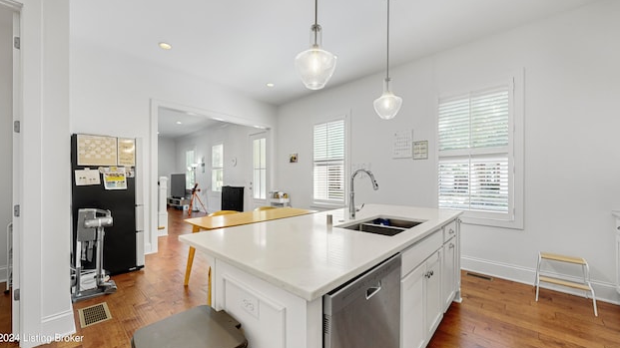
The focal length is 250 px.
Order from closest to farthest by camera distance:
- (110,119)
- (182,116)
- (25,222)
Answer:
(25,222), (110,119), (182,116)

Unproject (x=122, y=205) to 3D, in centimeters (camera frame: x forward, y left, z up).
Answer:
(297, 228, -39)

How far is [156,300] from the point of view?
7.69ft

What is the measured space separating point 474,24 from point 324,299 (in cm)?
330

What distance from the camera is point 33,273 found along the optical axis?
1707mm

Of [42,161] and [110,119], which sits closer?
[42,161]

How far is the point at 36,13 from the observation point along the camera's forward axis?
173 centimetres

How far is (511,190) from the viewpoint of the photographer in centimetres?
280

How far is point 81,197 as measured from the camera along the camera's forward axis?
2.71 metres

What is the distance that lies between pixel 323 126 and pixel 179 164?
791 cm

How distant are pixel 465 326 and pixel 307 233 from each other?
1582 mm

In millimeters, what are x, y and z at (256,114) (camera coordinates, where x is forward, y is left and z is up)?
(5163, 1135, 1259)

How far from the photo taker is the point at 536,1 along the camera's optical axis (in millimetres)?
2365

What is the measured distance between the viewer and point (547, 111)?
2616 millimetres

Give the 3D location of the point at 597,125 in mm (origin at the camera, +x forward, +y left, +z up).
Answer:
(2377, -2752, 469)

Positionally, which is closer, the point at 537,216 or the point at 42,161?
the point at 42,161

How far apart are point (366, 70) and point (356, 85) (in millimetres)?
396

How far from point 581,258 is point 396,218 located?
195cm

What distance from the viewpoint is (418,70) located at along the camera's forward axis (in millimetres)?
3486

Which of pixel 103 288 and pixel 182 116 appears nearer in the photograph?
pixel 103 288

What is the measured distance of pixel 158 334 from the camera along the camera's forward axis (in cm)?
91

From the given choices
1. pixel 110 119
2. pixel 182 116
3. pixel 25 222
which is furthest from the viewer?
pixel 182 116

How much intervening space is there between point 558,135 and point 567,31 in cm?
105
